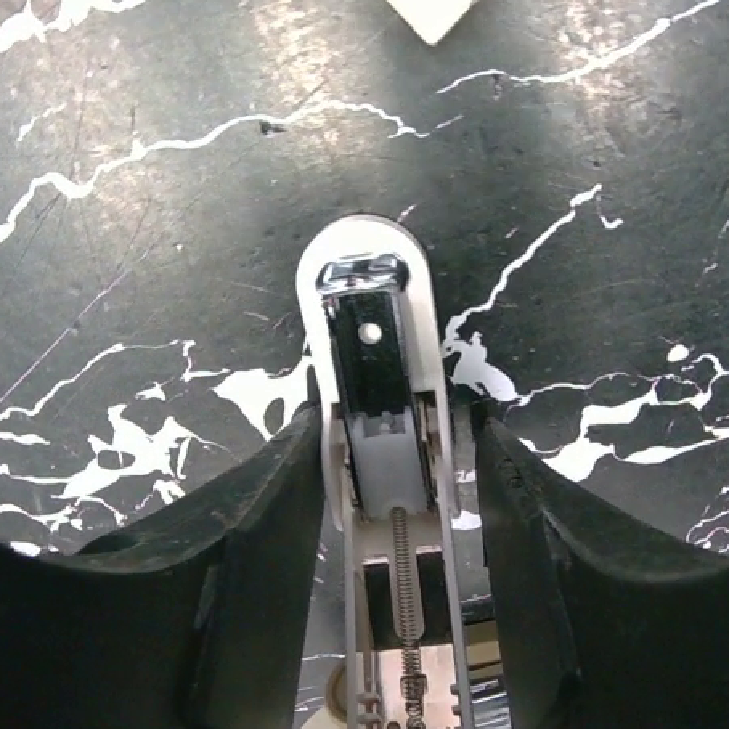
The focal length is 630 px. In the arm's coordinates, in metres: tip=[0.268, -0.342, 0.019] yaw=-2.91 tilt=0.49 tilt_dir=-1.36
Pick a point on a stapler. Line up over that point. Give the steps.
Stapler: pixel (373, 342)
Where the gripper would land: (399, 434)
Offset right in the image ≈ -0.005 m
Offset up in the image ≈ 0.028 m
Image right, in the arm's axes = (cos(yaw), sin(yaw)) = (cos(-2.91), sin(-2.91)) = (-0.973, -0.230)
Image up, in the arm's axes = (-sin(yaw), cos(yaw)) = (0.230, -0.973)
Move = offset right × image right + offset up × image up = -0.005 × (-0.973, -0.230) + 0.028 × (0.230, -0.973) = (0.011, -0.026) m
Target = tip + move = (0.268, -0.342) + (0.011, -0.026) = (0.279, -0.368) m
Length of the move = √(0.011² + (-0.026)²) = 0.028 m
Lined up before the move (within 0.02 m)? 0.028 ≥ 0.02, so no
